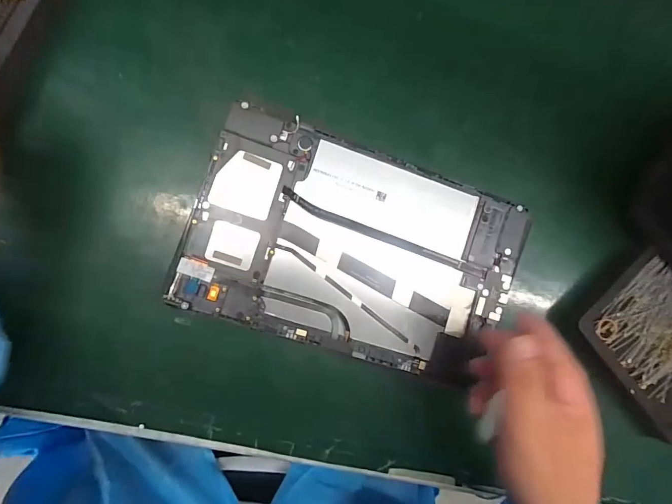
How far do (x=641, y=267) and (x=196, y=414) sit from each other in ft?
1.26

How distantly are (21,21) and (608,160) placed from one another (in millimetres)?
469

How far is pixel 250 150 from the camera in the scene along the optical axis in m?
0.28

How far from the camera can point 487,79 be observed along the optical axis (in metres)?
0.45

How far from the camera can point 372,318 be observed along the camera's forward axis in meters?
0.29

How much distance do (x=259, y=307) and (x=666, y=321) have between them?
34.7 cm

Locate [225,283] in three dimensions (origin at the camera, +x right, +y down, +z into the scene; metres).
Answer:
(-0.077, 0.022, 0.276)

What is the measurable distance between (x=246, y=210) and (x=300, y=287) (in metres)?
0.07

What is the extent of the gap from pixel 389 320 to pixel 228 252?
0.13 metres

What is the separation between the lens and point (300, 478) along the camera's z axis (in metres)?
0.30

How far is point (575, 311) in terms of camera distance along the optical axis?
13.06 inches

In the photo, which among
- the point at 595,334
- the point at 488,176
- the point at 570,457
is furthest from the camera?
the point at 488,176

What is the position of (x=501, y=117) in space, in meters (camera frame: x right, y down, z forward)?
(0.192, -0.156, 0.445)

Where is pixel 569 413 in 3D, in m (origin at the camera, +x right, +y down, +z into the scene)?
(0.131, 0.091, 0.215)

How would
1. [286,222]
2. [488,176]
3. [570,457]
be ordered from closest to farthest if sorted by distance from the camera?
[570,457] < [286,222] < [488,176]

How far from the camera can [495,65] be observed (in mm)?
440

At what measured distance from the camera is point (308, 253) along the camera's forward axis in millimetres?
284

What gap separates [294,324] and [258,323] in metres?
0.03

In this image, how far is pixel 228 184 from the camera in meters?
0.28

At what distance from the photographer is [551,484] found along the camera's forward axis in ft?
0.68

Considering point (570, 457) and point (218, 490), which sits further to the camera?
point (218, 490)

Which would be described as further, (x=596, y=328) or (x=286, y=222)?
(x=596, y=328)

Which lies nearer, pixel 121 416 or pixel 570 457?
pixel 570 457
